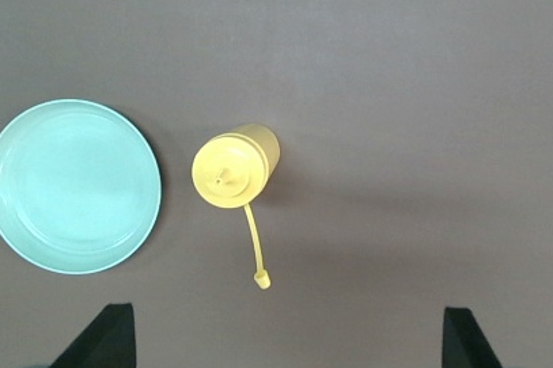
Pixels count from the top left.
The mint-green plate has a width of 19.9 centimeters.
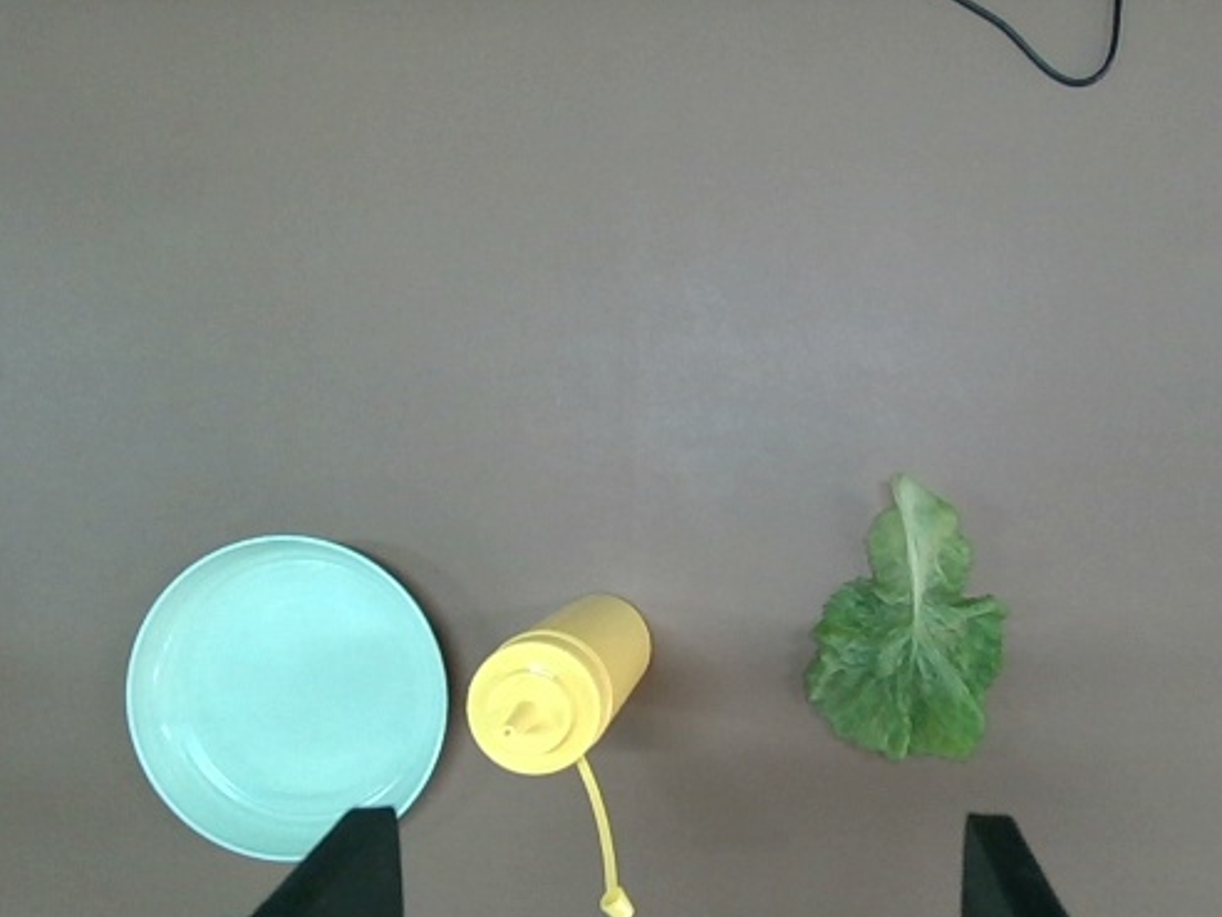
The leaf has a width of 10.9 centimeters.
